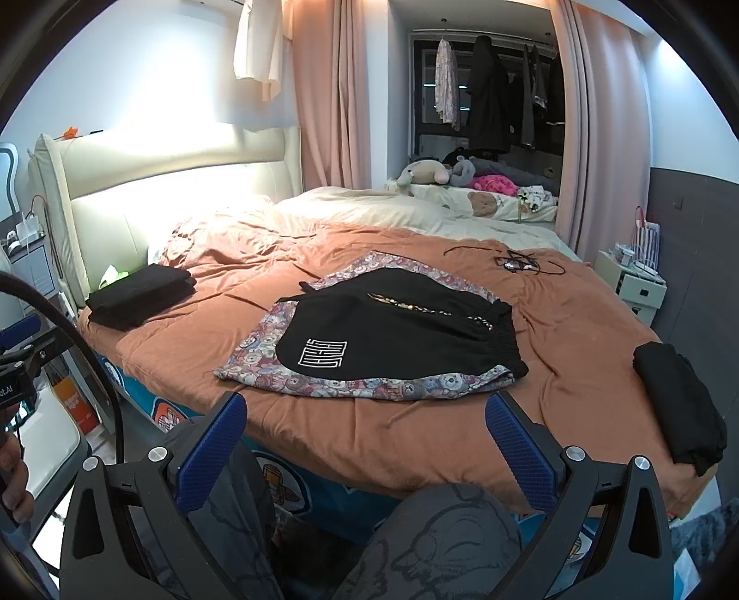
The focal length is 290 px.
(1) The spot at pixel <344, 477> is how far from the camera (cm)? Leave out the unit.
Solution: 30.5
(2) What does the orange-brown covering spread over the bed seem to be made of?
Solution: It seems to be made of a soft woven fabric, possibly cotton.
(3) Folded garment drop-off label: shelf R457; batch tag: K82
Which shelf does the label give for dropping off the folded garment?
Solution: The label gives shelf R457.
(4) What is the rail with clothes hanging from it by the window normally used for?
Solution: It is normally used for hanging clothes to dry or to store them.
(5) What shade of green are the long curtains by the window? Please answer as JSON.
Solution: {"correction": "The curtains are not green", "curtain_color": "pinkish peach"}
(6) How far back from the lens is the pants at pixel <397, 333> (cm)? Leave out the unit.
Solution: 50.0
